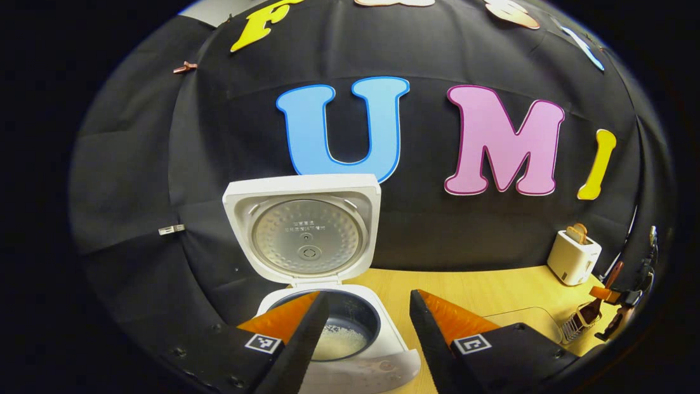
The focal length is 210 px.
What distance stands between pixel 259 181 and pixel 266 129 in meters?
0.325

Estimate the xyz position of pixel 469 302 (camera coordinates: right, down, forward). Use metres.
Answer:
(0.337, 0.349, 0.436)

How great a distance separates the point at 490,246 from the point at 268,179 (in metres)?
0.634

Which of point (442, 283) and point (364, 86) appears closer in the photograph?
point (364, 86)

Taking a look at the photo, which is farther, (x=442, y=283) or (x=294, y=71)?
(x=442, y=283)

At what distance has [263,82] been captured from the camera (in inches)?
18.26

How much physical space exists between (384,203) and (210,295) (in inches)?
31.30

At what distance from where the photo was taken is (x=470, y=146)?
391mm

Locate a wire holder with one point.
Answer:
(577, 324)

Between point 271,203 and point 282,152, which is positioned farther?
point 282,152

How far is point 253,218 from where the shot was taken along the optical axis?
0.296 meters

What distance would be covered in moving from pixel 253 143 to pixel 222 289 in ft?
2.153

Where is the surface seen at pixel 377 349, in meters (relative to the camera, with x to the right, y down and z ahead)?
(0.032, 0.246, 0.208)

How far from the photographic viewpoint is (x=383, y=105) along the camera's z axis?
41.4 cm

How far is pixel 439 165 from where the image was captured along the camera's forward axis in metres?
0.440

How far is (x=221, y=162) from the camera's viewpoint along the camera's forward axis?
60.0cm

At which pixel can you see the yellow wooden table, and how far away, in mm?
(504, 293), 426 mm

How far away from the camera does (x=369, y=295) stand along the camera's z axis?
1.169 ft

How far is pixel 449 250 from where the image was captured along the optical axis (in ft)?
1.803

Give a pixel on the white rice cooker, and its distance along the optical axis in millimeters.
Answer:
(344, 344), 316 millimeters

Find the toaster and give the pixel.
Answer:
(573, 257)
